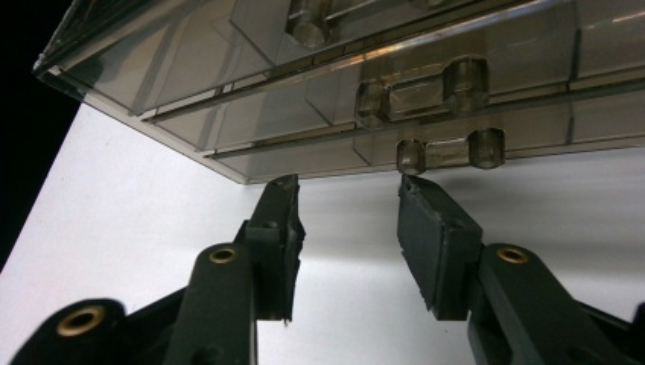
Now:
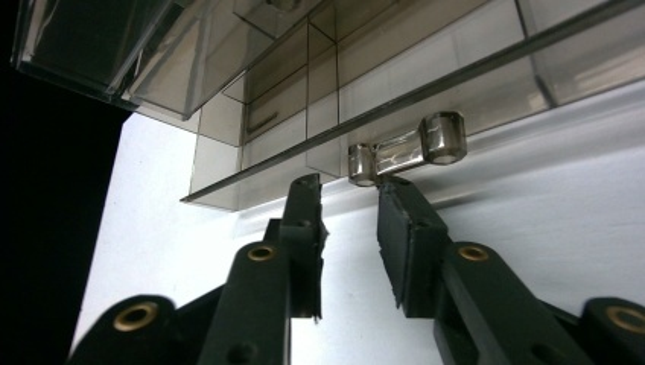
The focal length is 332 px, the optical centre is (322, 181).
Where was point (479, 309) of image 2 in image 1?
on the gripper
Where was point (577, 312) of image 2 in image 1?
on the gripper
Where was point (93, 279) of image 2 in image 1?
[15, 258]
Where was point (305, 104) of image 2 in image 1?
[327, 170]
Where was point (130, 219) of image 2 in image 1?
[81, 206]
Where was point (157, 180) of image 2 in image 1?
[127, 175]
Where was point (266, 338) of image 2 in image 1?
on the gripper
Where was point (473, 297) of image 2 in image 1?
on the gripper
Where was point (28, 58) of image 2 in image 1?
[57, 71]
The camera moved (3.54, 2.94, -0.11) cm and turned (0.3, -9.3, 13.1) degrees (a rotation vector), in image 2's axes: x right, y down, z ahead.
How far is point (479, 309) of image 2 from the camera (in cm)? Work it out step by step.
In image 1: it moves with the camera, so can't triangulate
Depth ≈ 4.9 cm
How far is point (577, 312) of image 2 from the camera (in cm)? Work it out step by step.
In image 1: it moves with the camera, so can't triangulate
Depth ≈ 7.2 cm
